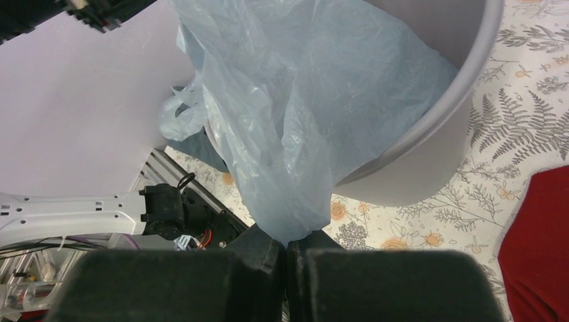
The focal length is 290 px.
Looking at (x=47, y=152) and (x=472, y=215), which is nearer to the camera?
(x=472, y=215)

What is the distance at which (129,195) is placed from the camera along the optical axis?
48.3cm

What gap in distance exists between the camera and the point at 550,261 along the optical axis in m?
0.305

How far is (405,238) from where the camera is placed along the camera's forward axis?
39.8 centimetres

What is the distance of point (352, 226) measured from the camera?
0.442m

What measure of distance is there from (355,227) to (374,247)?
0.040 m

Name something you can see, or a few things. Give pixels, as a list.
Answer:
- bag [296, 114]

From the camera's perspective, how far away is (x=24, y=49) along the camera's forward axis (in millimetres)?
533

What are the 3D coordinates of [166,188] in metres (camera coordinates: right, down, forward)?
(-0.218, 0.043, 0.524)

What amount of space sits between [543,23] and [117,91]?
789 mm

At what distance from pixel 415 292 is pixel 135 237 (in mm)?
809

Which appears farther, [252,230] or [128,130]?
[128,130]

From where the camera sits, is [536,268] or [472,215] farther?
[472,215]

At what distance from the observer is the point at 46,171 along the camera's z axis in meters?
0.638

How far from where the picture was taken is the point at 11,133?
0.570 meters

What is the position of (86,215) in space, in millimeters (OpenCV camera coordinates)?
(-304, 78, 436)

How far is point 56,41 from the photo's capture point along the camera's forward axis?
21.99 inches
